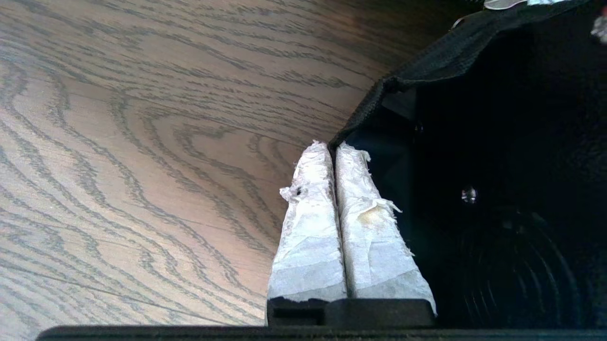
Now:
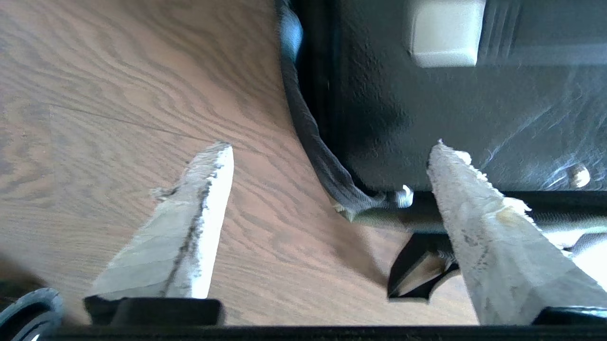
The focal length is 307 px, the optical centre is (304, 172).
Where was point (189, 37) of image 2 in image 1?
[213, 175]
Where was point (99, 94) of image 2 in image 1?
[58, 248]
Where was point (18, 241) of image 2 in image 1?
out of view
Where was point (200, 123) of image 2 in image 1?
[213, 293]
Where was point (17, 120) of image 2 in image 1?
out of view
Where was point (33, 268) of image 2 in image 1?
out of view
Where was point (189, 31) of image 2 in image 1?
[214, 167]
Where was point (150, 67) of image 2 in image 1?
[147, 212]
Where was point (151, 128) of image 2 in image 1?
[134, 300]
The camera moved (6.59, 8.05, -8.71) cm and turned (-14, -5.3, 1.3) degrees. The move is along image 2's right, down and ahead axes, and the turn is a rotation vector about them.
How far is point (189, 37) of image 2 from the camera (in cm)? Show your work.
In image 1: (213, 175)
Lens distortion: small
Without the rotation = (213, 175) rotated by (14, 5.3, -1.3) degrees = (241, 101)
Disparity in y = 101 - 37 = 64 px
Pixels from centre = 101 - 172 = -71 px
Depth = (focal length * move down - pixels from centre * move ahead) / disparity = (307 * 8.05 - (-71) * (-8.71)) / 64 = (2471.35 - 618.41) / 64 = 1852.94 / 64 = 29.0 cm
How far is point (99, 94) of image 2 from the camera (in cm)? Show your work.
In image 1: (58, 248)
Lens distortion: small
Without the rotation = (58, 248) rotated by (14, 5.3, -1.3) degrees = (109, 174)
Disparity in y = 174 - 94 = 80 px
Pixels from centre = 174 - 172 = 2 px
Depth = (focal length * move down - pixels from centre * move ahead) / disparity = (307 * 8.05 - 2 * (-8.71)) / 80 = (2471.35 - (-17.42)) / 80 = 2488.77 / 80 = 31.1 cm
